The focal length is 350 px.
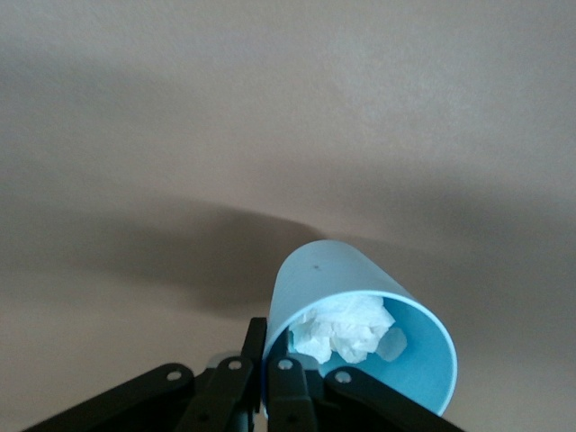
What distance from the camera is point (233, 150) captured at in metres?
0.20

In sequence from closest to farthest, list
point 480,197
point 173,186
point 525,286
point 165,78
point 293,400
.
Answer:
point 293,400 < point 165,78 < point 173,186 < point 480,197 < point 525,286

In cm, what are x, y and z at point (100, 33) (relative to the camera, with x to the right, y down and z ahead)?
(-9.6, -9.4, 17.4)

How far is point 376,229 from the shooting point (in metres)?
0.23

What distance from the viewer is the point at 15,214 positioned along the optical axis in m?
0.20

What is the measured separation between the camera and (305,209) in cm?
21.9

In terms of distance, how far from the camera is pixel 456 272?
0.812 feet

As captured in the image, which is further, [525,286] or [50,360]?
[525,286]

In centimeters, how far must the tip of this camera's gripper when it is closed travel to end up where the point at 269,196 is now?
9.1

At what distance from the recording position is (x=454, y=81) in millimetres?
202

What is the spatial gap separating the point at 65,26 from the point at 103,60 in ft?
0.07

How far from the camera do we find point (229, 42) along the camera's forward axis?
182 millimetres

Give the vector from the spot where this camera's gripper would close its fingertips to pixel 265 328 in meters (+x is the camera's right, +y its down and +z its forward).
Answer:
(0.000, -0.015, -0.014)

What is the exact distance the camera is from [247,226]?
0.22m

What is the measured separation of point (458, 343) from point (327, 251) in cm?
16.1

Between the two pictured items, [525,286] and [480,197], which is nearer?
[480,197]

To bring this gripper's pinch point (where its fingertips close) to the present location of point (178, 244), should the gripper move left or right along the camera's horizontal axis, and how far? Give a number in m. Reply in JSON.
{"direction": "left", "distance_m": 0.060}

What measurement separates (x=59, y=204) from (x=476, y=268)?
0.902 feet

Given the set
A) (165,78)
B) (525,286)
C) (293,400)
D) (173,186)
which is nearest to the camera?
(293,400)

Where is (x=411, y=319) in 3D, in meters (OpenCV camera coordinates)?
(0.056, 0.046, 0.162)

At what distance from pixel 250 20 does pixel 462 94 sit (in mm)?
128

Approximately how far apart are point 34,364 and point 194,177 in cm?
17.3

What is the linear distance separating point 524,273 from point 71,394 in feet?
1.11

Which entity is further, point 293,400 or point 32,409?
point 32,409

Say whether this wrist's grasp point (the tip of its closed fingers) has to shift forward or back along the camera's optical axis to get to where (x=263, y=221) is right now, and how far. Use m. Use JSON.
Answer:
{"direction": "forward", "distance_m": 0.054}

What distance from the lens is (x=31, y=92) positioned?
180 mm

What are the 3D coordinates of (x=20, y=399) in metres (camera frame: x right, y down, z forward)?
(-0.190, 0.126, 0.244)
